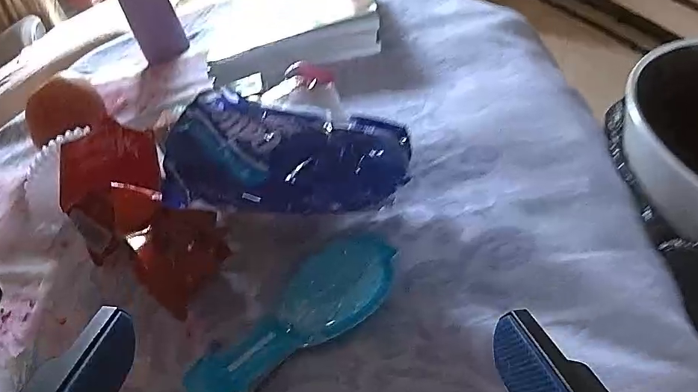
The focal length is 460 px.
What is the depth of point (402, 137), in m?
0.189
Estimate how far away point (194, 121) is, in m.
0.182
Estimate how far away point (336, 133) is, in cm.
18.4
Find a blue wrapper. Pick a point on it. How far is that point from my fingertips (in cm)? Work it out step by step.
Where the fingertips would meet: at (314, 308), depth: about 12.9 cm
Blue wrapper: at (232, 152), depth: about 17.9 cm
Ahead = object depth - fingertip depth = 17.9 - 12.9 = 5.0 cm
Right of the fingertips: about -3.1 cm
Down from the fingertips: about -4.8 cm
Distance = sqrt(ahead^2 + right^2 + down^2) = sqrt(5.0^2 + (-3.1)^2 + (-4.8)^2) = 7.6 cm
